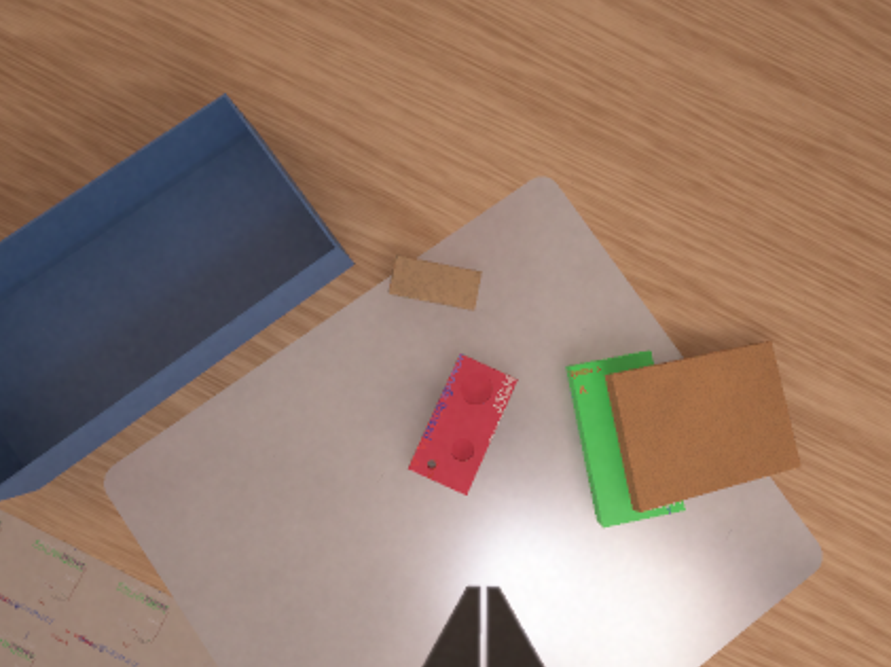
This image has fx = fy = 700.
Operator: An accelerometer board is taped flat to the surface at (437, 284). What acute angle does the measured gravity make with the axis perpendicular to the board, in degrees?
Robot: 0
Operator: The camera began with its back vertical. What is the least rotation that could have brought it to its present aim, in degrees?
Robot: 87
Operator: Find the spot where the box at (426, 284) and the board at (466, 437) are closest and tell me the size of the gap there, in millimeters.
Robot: 32
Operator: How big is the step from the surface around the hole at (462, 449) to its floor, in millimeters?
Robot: 5
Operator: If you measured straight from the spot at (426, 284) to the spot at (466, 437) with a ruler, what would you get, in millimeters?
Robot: 109
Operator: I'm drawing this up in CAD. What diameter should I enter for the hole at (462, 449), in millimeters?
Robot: 16
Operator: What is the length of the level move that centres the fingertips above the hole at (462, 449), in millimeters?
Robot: 11
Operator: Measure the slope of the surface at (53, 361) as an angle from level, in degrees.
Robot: 0
